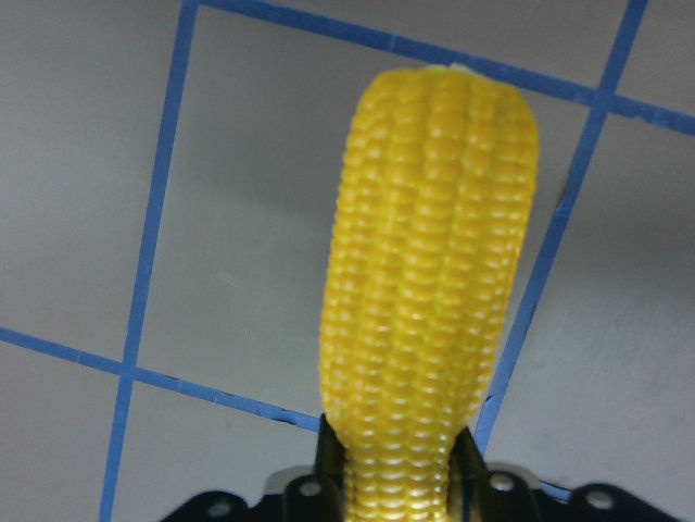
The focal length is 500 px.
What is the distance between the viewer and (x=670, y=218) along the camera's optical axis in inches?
11.76

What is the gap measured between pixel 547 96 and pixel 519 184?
0.655ft

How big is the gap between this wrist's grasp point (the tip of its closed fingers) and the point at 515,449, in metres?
0.215

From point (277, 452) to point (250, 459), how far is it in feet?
0.070

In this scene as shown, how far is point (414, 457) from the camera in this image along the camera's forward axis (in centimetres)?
13.2

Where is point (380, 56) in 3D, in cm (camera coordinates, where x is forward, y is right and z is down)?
(29.3, 1.7, -11.9)

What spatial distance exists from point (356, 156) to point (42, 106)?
29.4 cm

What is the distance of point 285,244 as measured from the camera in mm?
324

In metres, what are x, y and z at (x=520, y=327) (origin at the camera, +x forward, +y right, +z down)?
(0.317, 0.106, 0.043)

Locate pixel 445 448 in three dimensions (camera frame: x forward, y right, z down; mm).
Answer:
(133, 25, 50)

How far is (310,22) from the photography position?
0.965 feet

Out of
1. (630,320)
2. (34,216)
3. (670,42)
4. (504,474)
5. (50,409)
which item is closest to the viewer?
(504,474)

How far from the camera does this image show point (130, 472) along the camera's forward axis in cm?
37.3

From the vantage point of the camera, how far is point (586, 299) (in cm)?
31.3

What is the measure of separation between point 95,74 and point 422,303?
295mm

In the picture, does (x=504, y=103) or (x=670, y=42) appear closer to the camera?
(x=504, y=103)

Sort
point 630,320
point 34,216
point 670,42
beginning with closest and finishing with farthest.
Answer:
1. point 670,42
2. point 630,320
3. point 34,216

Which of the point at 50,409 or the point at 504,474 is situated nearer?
the point at 504,474

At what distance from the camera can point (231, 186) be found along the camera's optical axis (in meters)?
0.322

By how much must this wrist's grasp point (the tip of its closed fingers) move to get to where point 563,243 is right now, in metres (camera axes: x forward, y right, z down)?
(0.146, 0.117, -0.069)

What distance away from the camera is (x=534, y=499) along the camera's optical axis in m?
0.109

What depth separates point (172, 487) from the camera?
374 millimetres

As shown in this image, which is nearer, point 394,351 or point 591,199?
point 394,351

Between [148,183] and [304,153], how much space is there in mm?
106

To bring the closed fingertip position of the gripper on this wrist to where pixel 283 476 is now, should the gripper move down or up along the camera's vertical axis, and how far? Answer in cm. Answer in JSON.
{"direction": "down", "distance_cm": 9.5}

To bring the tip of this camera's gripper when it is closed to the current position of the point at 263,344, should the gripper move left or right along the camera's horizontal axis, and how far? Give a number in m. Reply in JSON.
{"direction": "left", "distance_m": 0.072}

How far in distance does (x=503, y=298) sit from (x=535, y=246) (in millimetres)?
196
